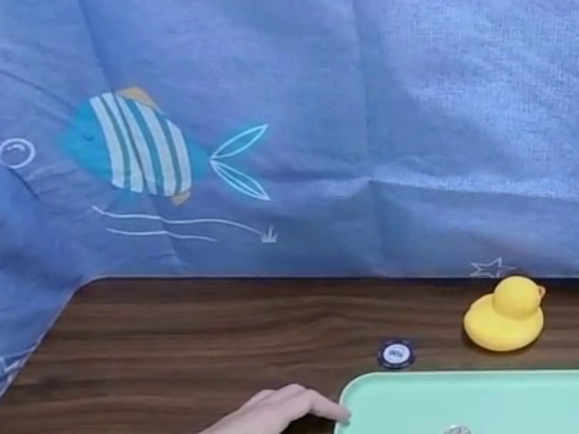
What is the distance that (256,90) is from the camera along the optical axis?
24.67 inches

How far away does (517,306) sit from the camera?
64.7 centimetres

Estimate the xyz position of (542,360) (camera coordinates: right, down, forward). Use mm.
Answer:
(253, 166, 646)

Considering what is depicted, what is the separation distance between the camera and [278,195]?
703mm

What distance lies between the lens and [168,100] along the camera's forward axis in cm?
65.2

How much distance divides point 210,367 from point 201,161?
226 millimetres

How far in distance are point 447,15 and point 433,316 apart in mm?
362

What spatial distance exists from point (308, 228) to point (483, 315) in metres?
0.214

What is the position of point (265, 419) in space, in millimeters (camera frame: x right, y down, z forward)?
(-16, 182, 572)

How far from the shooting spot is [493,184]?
622 mm

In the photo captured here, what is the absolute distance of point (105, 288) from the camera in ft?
2.816

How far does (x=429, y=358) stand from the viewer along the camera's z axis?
2.200 feet

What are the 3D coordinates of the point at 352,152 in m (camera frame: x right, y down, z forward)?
(0.060, -0.069, 0.652)

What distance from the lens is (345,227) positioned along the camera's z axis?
28.63 inches

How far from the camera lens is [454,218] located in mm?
669
